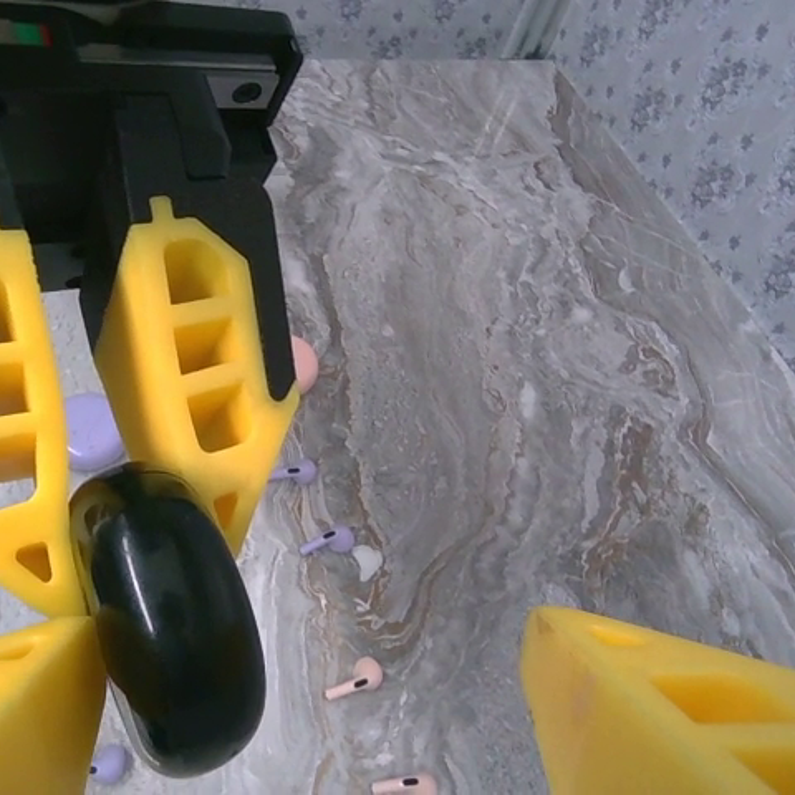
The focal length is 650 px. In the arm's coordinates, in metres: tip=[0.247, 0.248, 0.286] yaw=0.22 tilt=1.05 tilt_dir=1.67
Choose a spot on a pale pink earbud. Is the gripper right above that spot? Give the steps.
Pale pink earbud: pixel (365, 669)
Where the gripper would land: (206, 781)
Error right in the picture ≈ 0.079 m
Error up in the picture ≈ 0.051 m
Picture right, in the arm's axes = (cos(yaw), sin(yaw)) = (cos(0.22), sin(0.22)) = (0.976, 0.218)
Picture up, in the arm's axes = (-sin(yaw), cos(yaw)) = (-0.218, 0.976)
Move = error right × picture right + error up × picture up = 0.079 × (0.976, 0.218) + 0.051 × (-0.218, 0.976) = (0.066, 0.067) m
Goal = tip + move = (0.247, 0.248) + (0.066, 0.067) = (0.313, 0.315) m
Distance to move = √(0.066² + 0.067²) = 0.094 m
Lined up (within 0.02 m)? 0.094 ≥ 0.02, so no
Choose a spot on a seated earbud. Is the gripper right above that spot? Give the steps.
Seated earbud: pixel (340, 539)
Where the gripper would land: (206, 781)
Error right in the picture ≈ 0.068 m
Error up in the picture ≈ 0.123 m
Picture right, in the arm's axes = (cos(yaw), sin(yaw)) = (cos(0.22), sin(0.22)) = (0.976, 0.218)
Picture up, in the arm's axes = (-sin(yaw), cos(yaw)) = (-0.218, 0.976)
Move = error right × picture right + error up × picture up = 0.068 × (0.976, 0.218) + 0.123 × (-0.218, 0.976) = (0.040, 0.135) m
Goal = tip + move = (0.247, 0.248) + (0.040, 0.135) = (0.287, 0.383) m
Distance to move = √(0.040² + 0.135²) = 0.141 m
Lined up (within 0.02 m)? 0.141 ≥ 0.02, so no
